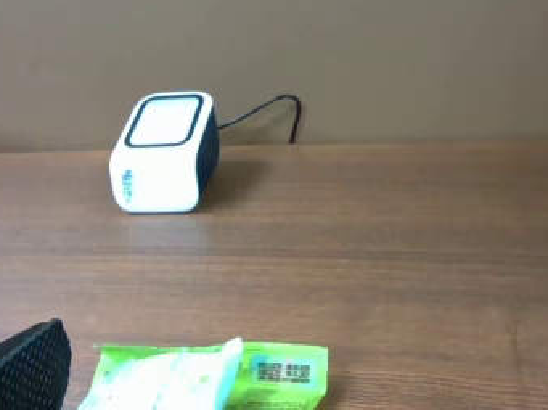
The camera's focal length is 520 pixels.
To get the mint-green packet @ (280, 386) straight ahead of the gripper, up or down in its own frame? down
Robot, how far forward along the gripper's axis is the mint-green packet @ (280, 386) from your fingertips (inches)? 5.6 inches
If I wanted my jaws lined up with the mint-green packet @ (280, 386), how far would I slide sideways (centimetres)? left: 2.3 centimetres
